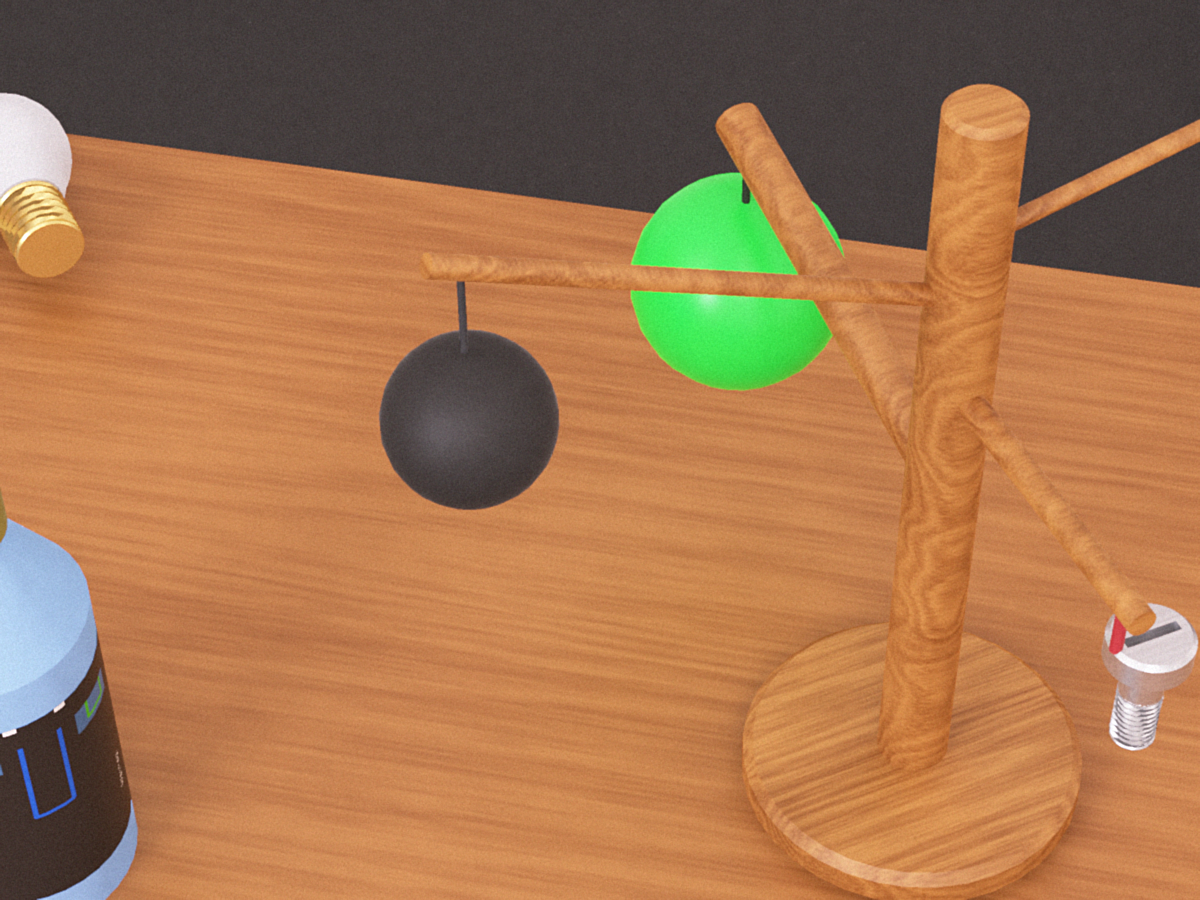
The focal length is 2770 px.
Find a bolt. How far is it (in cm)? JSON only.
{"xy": [1147, 674], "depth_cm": 67.9}
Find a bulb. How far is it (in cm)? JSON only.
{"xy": [36, 189], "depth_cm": 98.5}
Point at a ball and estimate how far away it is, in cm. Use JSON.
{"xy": [719, 323], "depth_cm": 82.4}
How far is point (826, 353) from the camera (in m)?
0.974
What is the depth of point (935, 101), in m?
2.161
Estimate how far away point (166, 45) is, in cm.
221.9
